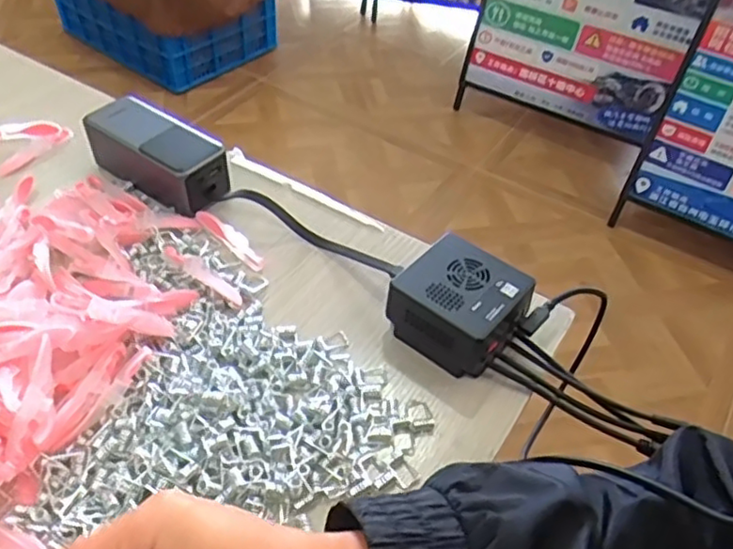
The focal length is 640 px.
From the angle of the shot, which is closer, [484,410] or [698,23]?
[484,410]

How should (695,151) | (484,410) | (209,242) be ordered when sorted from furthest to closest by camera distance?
(695,151), (209,242), (484,410)

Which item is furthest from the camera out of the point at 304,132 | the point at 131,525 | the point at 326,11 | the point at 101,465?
the point at 326,11

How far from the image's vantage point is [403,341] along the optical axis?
1.510 feet

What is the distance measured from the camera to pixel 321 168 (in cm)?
174.9

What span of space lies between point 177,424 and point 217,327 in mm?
80

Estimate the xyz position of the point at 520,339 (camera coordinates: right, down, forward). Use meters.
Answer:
(0.109, 0.046, 0.455)

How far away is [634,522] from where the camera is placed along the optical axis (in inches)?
11.98

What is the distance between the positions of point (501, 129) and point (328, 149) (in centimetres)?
56.1

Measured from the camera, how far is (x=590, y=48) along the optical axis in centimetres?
184.4

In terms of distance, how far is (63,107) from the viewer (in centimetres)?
67.3

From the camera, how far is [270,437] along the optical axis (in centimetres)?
39.3

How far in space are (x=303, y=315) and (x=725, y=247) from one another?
1490mm

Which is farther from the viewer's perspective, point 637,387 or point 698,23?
point 698,23

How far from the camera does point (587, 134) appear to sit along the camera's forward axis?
6.350ft

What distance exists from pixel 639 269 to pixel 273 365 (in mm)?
1385

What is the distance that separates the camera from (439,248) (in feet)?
1.524

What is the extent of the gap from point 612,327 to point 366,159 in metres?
0.781

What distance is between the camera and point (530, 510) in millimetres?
296

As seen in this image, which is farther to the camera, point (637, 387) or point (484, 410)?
point (637, 387)

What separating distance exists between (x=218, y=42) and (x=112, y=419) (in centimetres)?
169.3

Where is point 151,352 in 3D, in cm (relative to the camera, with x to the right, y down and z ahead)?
(-13.9, 5.0, 41.4)

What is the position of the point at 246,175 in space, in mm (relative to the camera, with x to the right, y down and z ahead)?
(-110, -91, 586)
